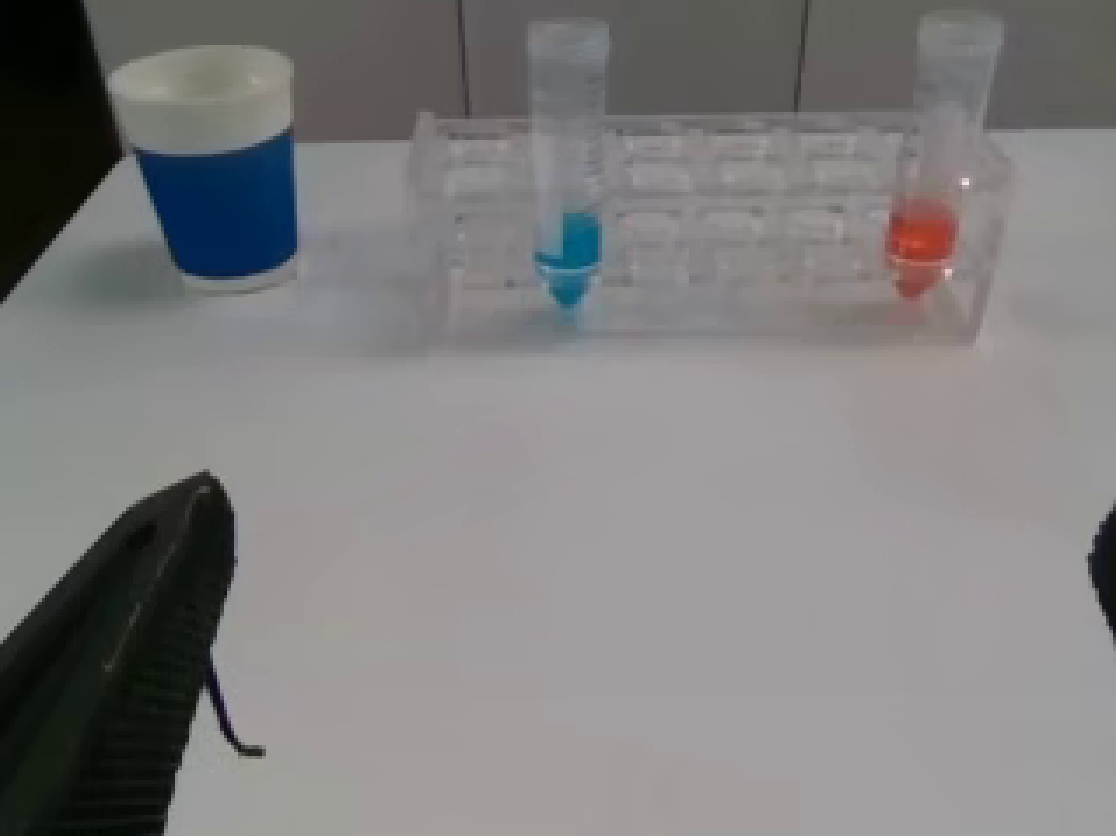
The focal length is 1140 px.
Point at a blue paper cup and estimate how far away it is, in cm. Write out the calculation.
Position in the image: (201, 96)
Edges: (200, 47), (206, 288)
Apparent span = √((206 - 200)² + (288 - 47)²) = 241 px
Actual span ≈ 10.7 cm
Distance = focal length × actual span / apparent span = 1140 × 10.7 / 241 = 50.6 cm
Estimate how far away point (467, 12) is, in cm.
127.9
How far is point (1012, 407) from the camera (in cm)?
43.7
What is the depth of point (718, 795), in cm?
30.3
